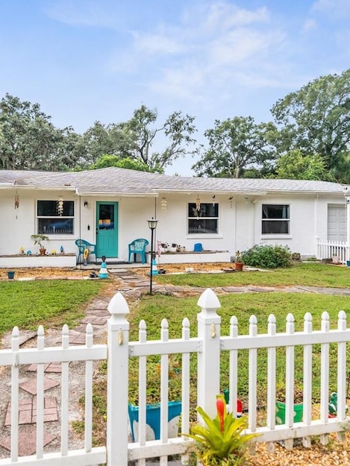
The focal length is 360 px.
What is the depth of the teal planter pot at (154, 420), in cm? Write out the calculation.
Edges: (127, 410), (181, 410)
Real size ~ 36.4 cm
Apparent size = 181 - 127 = 54 px
Depth = focal length * real size / apparent size = 360 * 36.4 / 54 = 242.7 cm
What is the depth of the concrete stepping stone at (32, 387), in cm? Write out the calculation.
Edges: (24, 391), (56, 380)
Real size ~ 32.4 cm
Apparent size = sqrt((56 - 24)**2 + (391 - 380)**2) = 34 px
Depth = focal length * real size / apparent size = 360 * 32.4 / 34 = 343.1 cm
